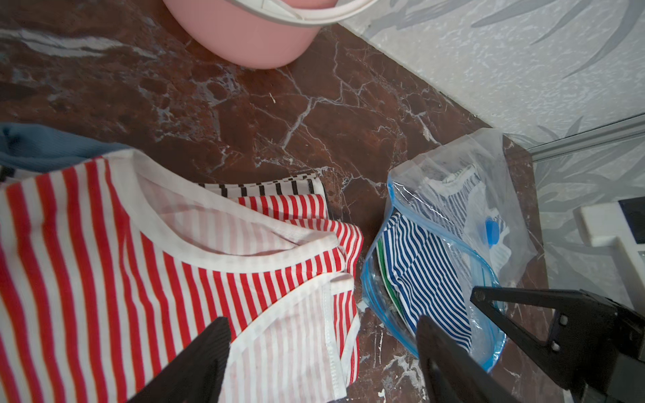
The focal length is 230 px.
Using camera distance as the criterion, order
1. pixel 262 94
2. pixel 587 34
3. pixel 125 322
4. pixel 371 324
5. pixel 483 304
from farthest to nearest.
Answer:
pixel 587 34 > pixel 371 324 > pixel 262 94 > pixel 483 304 > pixel 125 322

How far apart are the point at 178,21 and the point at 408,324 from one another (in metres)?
0.40

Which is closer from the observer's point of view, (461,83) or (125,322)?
(125,322)

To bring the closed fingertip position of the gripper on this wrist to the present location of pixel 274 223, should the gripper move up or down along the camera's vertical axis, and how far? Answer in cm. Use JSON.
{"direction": "up", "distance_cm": 3.2}

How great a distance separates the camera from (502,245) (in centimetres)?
46.3

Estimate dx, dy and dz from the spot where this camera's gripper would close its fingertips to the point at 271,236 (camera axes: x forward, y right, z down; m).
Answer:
(0.083, -0.040, -0.024)

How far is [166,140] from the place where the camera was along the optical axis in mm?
207

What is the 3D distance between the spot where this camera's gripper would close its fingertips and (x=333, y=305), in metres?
0.15

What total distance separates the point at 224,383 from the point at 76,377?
8.5cm

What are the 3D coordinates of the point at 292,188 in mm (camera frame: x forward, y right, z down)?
(245, -32, -11)

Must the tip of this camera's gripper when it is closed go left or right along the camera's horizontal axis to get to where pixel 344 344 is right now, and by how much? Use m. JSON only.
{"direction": "right", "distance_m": 0.024}

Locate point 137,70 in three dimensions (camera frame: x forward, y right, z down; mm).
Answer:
(206, -168, -111)

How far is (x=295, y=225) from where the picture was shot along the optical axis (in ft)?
0.65

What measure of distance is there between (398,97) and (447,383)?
1.276ft

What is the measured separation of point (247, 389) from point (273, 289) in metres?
0.07

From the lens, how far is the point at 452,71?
44.3cm

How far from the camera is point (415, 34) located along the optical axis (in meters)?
0.38

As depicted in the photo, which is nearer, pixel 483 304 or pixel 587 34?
pixel 483 304

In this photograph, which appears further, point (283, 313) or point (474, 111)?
point (474, 111)

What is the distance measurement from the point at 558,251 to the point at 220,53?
83.1cm

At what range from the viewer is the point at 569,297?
0.18 metres

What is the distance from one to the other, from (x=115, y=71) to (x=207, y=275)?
0.19 metres

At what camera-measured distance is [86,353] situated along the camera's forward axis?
0.13 m

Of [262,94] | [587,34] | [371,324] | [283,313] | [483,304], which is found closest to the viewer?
[283,313]

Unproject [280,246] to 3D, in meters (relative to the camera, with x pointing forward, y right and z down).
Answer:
(0.184, -0.033, 0.035)

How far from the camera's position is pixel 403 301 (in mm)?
287

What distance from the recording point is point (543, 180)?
631mm
